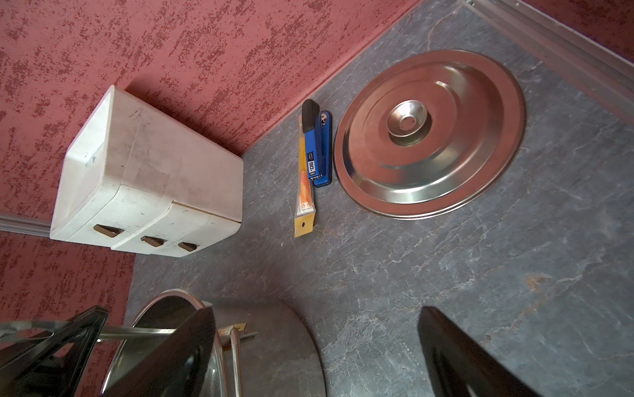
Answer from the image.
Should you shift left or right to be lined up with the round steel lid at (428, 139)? To bring the tool in line with the round steel lid at (428, 139), nudge it right.
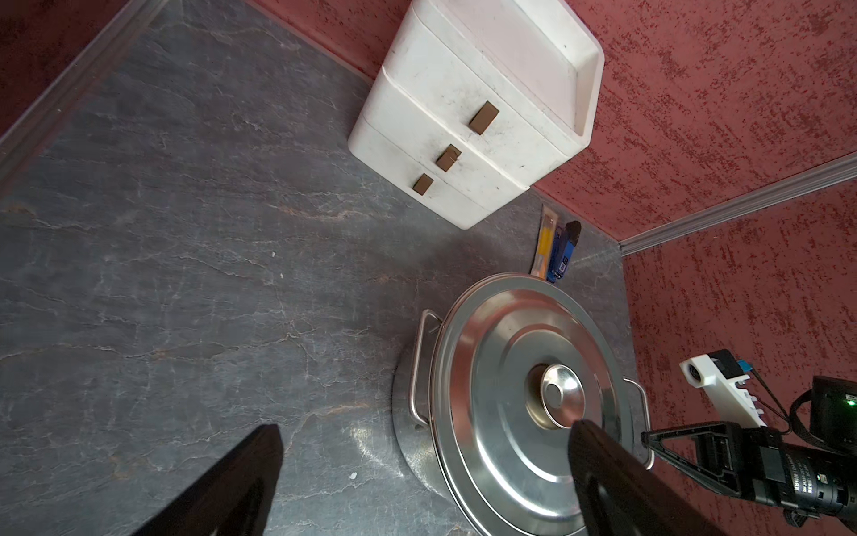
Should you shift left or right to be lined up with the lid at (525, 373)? To bring the tool in line with the lid at (525, 373), nudge it right.
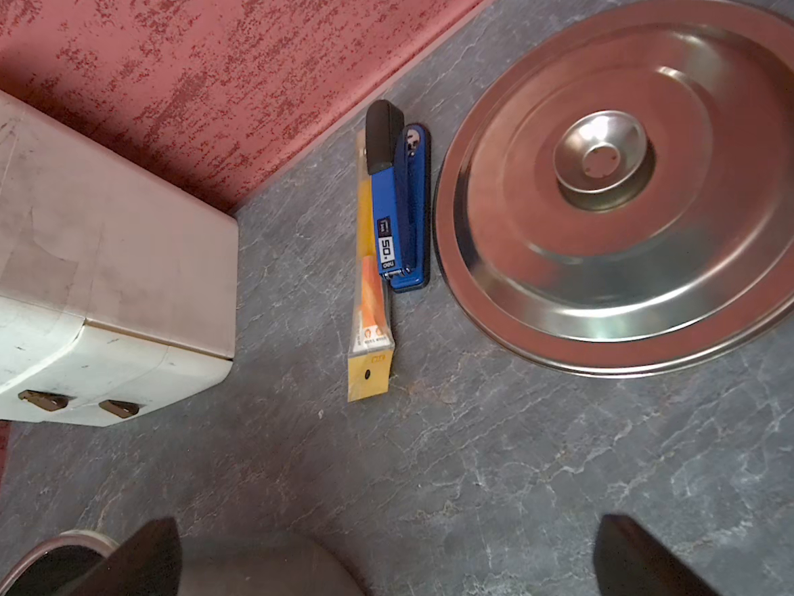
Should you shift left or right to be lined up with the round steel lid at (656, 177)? To bring the tool in line with the round steel lid at (656, 177), nudge it right.
